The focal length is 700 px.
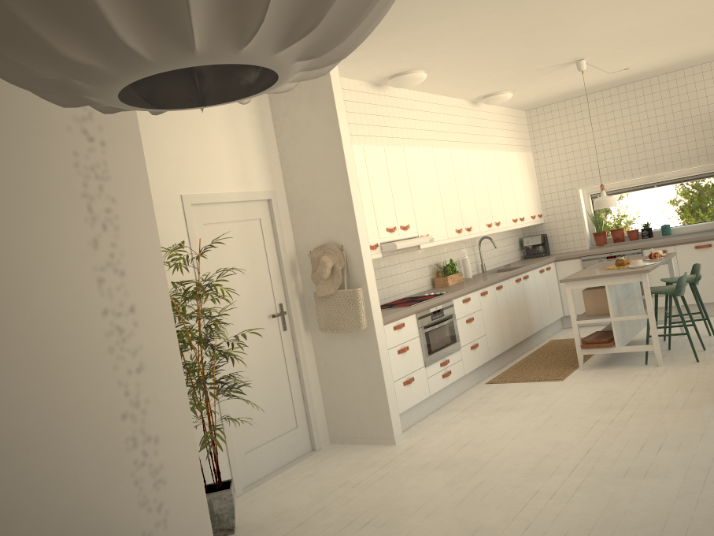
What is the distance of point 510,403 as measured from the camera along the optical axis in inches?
228

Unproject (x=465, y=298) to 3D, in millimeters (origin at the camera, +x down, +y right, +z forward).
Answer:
(286, 1028, 6609)

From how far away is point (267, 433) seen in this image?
502 centimetres

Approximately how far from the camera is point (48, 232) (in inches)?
73.6

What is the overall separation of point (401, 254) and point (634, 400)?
8.38 ft

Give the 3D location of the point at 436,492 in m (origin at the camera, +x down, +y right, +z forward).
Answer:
(1.31, 0.47, 4.11)

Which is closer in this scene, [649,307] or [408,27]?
[408,27]

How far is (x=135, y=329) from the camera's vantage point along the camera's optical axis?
2060 mm

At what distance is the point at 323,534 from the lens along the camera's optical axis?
3.80 meters

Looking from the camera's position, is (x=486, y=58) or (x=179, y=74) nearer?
(x=179, y=74)

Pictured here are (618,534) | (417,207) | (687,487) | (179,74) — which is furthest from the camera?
(417,207)

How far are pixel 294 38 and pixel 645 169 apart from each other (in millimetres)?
8898

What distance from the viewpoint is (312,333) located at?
18.1 feet

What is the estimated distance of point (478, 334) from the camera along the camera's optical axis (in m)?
6.73

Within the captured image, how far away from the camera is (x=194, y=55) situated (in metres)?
0.57

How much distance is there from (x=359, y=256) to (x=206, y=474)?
72.5 inches

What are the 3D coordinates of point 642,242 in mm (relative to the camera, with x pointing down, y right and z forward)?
(-316, 3525, 8597)

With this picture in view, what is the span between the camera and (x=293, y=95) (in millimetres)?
5326

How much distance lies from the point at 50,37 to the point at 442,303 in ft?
19.0

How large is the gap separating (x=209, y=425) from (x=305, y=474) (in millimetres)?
1093

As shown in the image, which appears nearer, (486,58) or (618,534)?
(618,534)

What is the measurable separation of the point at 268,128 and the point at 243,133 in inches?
12.0

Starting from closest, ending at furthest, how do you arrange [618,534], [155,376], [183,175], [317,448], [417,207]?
1. [155,376]
2. [618,534]
3. [183,175]
4. [317,448]
5. [417,207]
